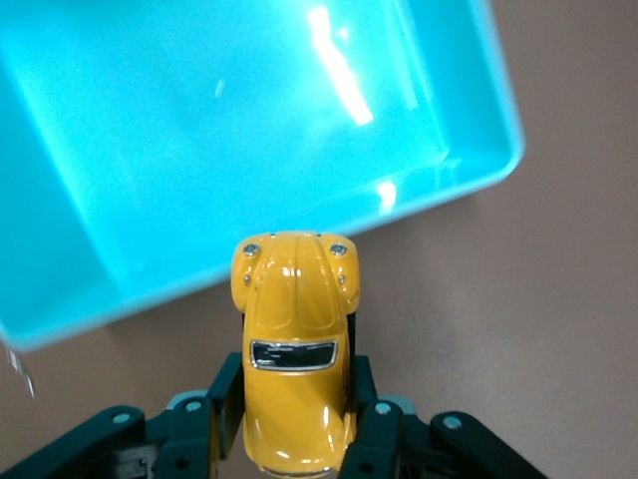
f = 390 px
Give the 3D distance separating point <383, 86> and the car at <294, 340>. Tell me briefly.
Best guess: 22.3 cm.
Give me the range from the camera to the car at <294, 340>. Tell me briefly.
The camera is 13.4 cm from the car at <294, 340>.
If you stretched a string from point <404, 441> straight to point <76, 204>, how long would it be? Tell me briefly.
About 33.0 cm.
Which object, point <377, 101> or point <404, 441>, has more distance to the camera? Tell me briefly.
My answer is point <377, 101>.
Which of point <613, 264> or point <172, 358> is the shorter distance from the camera? Tell me briefly.
The closer one is point <613, 264>.
How far is point <350, 53> from me, looking through this camera? Tell me briefly.
I'd say 28.5 cm.
I want to know how far point <76, 204> is from the camera. Tell me briefly.
Close to 32.5 cm.
So how far away from us is point <383, 86> in this picture? Tell me briefly.
The camera is 28.8 cm from point <383, 86>.
